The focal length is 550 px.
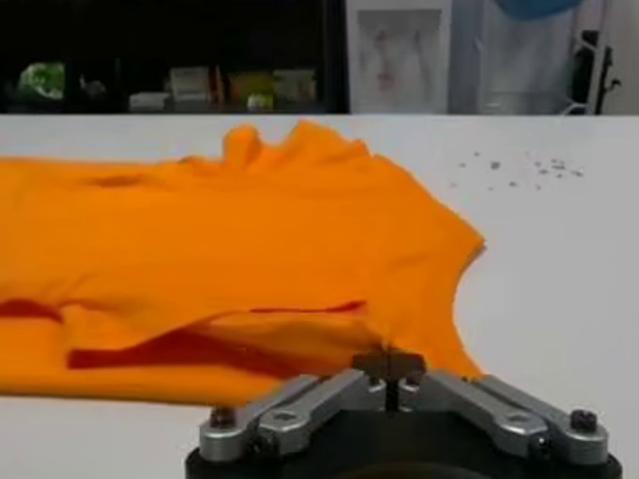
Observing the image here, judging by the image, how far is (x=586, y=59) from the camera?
5.603 ft

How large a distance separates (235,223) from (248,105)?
152.5 cm

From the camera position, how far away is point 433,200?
0.415 m

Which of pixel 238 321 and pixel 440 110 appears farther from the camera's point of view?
pixel 440 110

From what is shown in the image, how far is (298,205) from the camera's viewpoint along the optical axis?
0.426 meters

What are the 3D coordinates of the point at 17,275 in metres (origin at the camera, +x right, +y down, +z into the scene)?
(-0.192, 0.023, 0.362)

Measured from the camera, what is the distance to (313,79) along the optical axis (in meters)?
1.896

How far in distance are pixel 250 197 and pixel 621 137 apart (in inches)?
14.56

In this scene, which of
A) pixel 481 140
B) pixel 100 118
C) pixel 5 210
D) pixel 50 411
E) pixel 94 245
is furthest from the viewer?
pixel 100 118

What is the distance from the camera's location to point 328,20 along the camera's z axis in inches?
64.55

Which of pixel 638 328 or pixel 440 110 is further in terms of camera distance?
pixel 440 110

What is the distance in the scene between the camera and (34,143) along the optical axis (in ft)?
1.976

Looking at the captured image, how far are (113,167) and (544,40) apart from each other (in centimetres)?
174.8

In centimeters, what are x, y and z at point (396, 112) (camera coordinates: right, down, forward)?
(24.3, -39.6, 167.7)

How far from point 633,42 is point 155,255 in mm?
1975

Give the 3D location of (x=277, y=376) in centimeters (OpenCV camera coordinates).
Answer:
(-2.0, 6.7, 26.9)

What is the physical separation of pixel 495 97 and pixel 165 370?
1.899m

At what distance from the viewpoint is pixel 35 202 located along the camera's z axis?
46.2cm

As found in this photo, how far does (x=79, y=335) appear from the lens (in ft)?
0.995

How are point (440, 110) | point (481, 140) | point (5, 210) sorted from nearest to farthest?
point (5, 210) → point (481, 140) → point (440, 110)

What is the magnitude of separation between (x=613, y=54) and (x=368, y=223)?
1845 mm

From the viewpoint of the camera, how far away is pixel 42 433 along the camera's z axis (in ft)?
0.827

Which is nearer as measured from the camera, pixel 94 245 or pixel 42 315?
pixel 42 315
